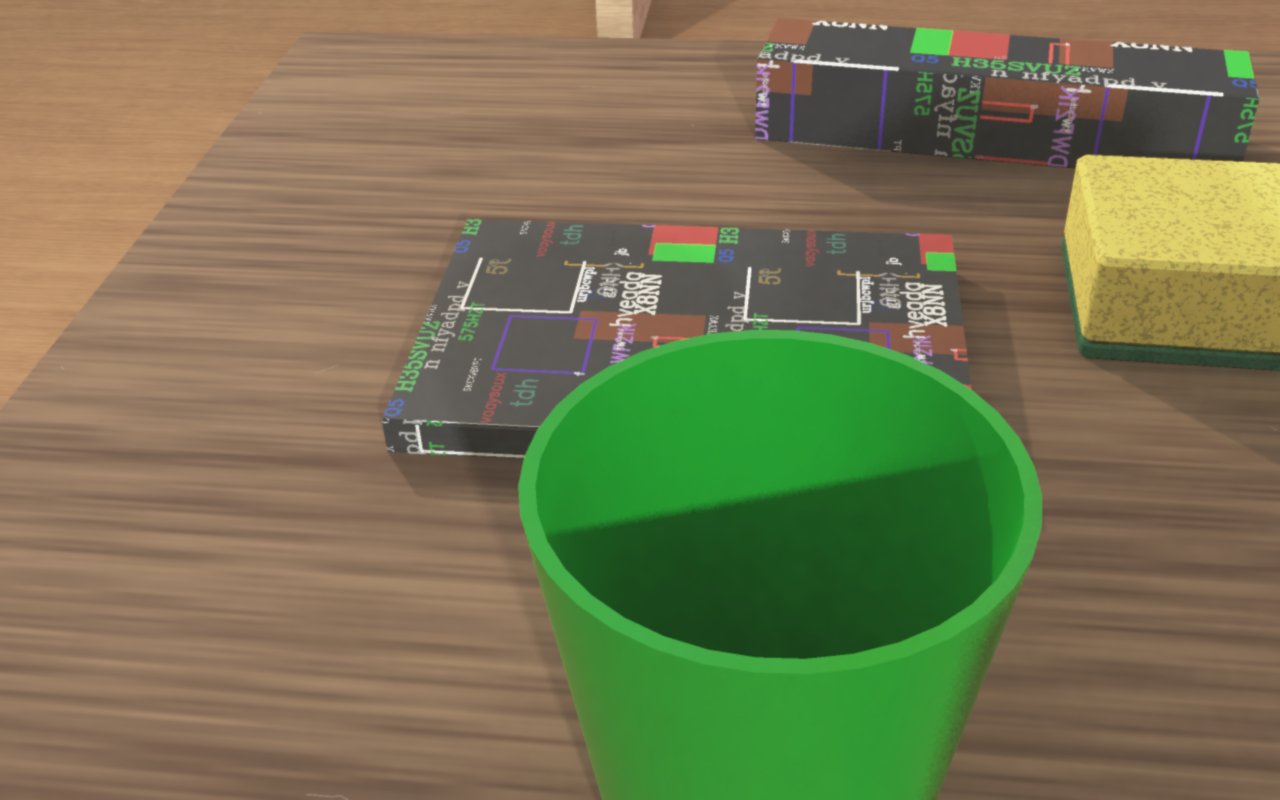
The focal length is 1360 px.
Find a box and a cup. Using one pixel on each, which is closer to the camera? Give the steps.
Box: at (1000, 95), depth ~ 54.4 cm
Cup: at (776, 558), depth ~ 30.3 cm
Compare the depths: 30.3 < 54.4
Closer: cup
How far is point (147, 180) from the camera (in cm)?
239.7
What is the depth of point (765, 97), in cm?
57.1
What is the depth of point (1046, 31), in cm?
280.2
